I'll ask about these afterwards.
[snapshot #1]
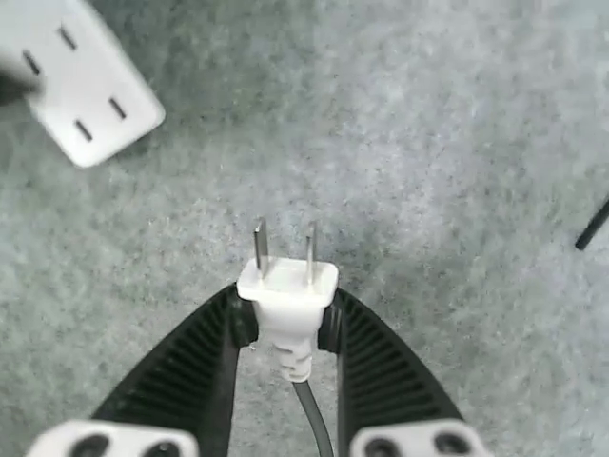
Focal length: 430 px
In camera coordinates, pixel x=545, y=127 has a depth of 0.19 m.
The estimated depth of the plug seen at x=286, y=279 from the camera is 0.12 m.
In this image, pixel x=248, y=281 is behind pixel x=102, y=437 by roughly 0.05 m.
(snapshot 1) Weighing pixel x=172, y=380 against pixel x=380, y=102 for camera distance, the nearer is pixel x=172, y=380.
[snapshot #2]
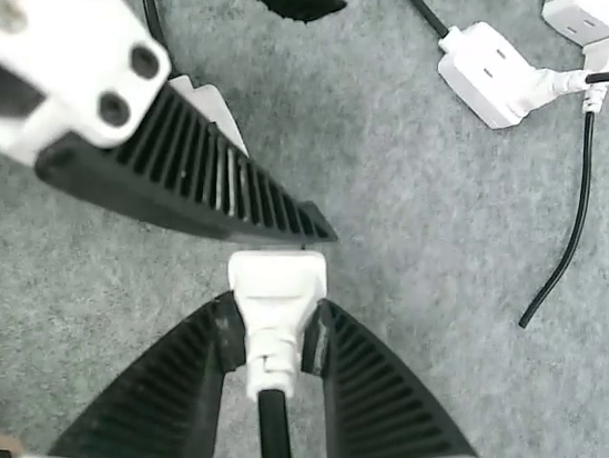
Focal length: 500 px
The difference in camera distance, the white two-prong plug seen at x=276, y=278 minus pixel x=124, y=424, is 0.04 m.
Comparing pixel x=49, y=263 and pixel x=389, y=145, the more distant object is pixel x=389, y=145.
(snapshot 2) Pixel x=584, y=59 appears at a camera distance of 0.32 m.
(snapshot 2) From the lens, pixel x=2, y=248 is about 0.21 m away.
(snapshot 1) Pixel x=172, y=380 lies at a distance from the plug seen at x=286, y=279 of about 0.04 m.
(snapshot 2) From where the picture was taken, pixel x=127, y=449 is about 0.08 m away.
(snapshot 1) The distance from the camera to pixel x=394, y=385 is 0.09 m.
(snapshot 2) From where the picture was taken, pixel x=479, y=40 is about 0.27 m away.
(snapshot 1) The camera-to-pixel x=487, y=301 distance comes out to 0.20 m.
